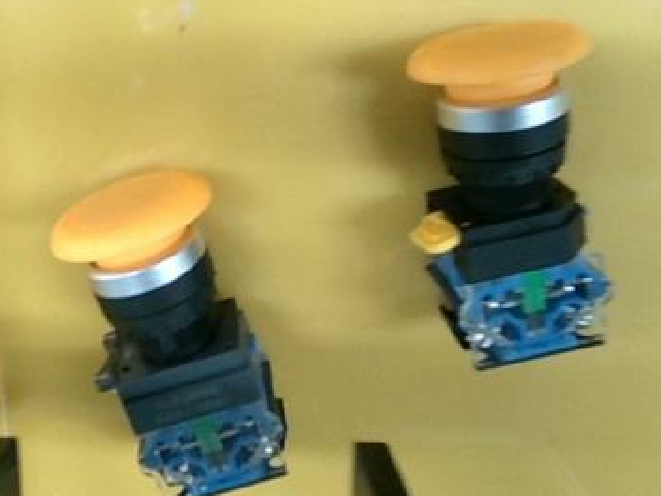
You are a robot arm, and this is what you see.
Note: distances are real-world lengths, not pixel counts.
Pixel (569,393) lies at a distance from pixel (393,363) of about 5.5 centimeters.
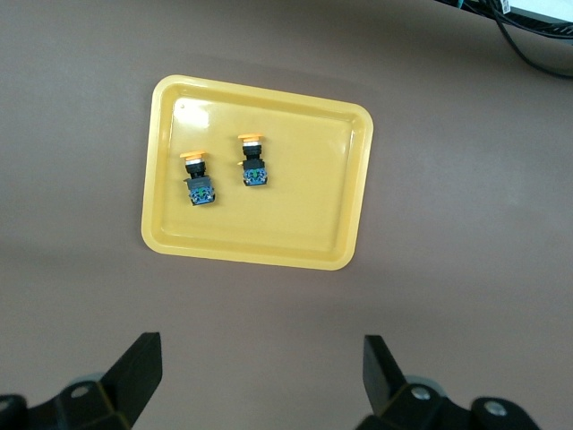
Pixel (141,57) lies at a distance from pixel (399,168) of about 44.0 centimeters.
